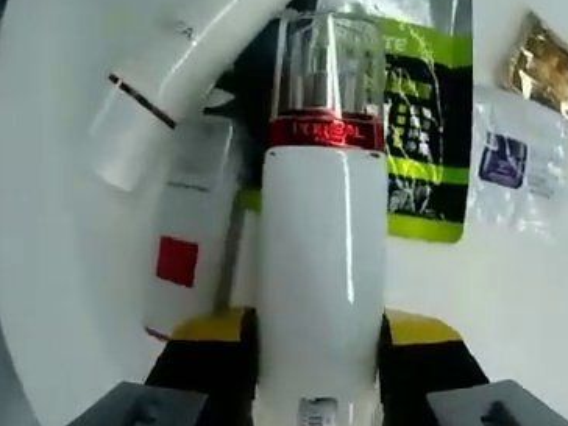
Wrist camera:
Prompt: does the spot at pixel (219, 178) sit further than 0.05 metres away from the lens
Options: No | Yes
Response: Yes

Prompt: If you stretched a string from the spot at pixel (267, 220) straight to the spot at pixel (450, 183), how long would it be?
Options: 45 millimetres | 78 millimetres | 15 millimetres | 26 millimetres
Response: 78 millimetres

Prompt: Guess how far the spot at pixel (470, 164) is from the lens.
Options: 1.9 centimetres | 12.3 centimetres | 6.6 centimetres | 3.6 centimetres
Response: 12.3 centimetres

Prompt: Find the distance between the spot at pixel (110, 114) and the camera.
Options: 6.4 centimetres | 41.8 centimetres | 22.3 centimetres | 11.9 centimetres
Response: 11.9 centimetres

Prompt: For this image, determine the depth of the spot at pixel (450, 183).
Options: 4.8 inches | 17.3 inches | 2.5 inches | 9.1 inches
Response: 4.8 inches

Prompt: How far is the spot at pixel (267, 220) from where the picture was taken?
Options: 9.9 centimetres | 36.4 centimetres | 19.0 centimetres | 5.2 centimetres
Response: 9.9 centimetres

